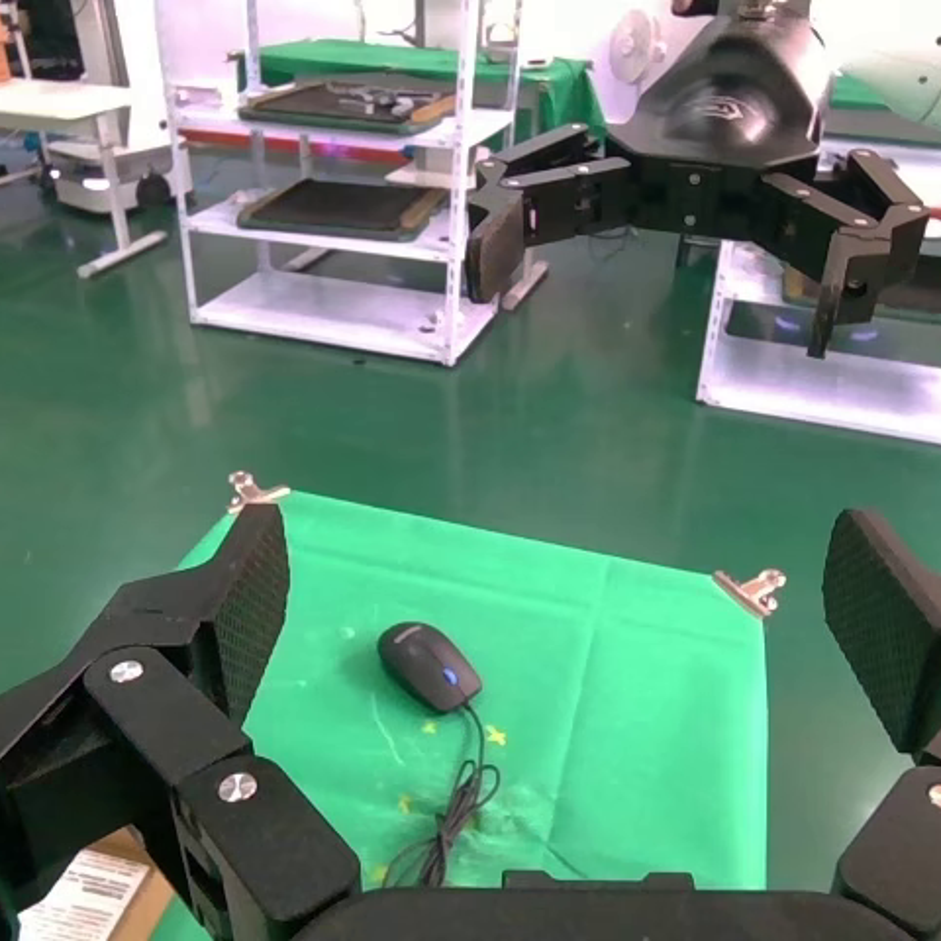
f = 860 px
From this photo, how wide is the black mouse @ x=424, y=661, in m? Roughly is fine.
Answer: Around 0.06 meters across.
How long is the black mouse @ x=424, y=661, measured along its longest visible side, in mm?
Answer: It's about 96 millimeters long.
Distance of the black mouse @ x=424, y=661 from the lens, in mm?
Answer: It's about 746 millimeters away.
